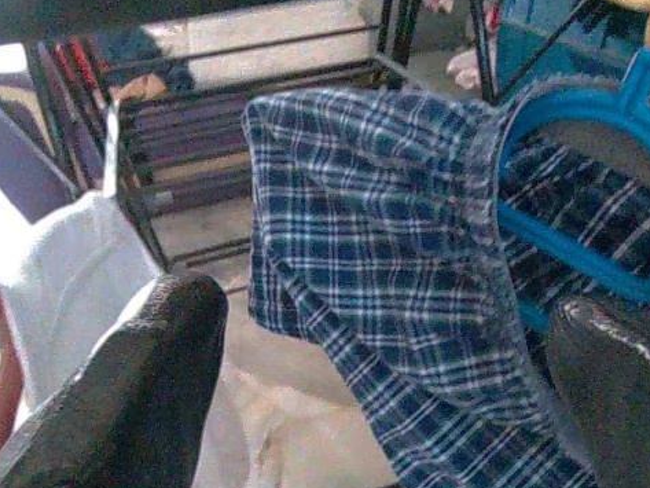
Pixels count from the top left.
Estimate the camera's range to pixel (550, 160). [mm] 225 mm.
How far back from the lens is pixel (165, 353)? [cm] 7.2 cm.
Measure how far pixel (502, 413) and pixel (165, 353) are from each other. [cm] 21.1 cm.
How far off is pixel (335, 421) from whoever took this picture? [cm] 108.5 cm.
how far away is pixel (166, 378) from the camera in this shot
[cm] 7.1 cm.
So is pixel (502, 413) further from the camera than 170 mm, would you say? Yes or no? Yes.
